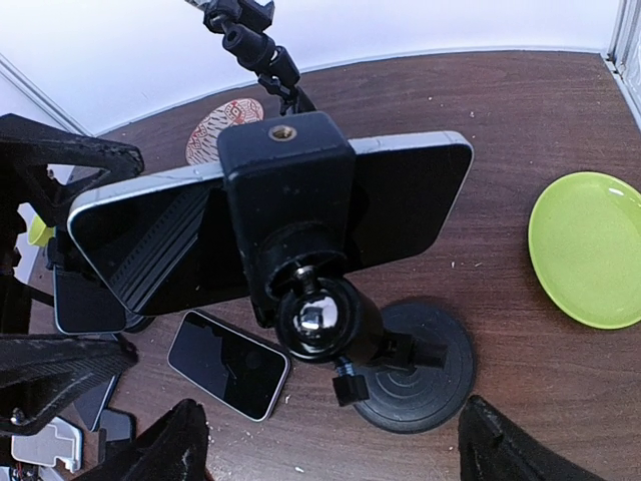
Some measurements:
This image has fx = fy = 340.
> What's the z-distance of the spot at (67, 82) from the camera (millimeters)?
Roughly 580mm.
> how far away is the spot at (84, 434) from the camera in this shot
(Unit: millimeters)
Roughly 348mm.
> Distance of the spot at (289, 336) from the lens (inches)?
Roughly 3.7in.
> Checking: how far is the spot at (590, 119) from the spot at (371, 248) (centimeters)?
Roughly 36.3cm.
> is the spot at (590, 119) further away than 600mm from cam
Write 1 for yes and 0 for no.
0
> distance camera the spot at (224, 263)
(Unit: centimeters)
Roughly 11.6cm.
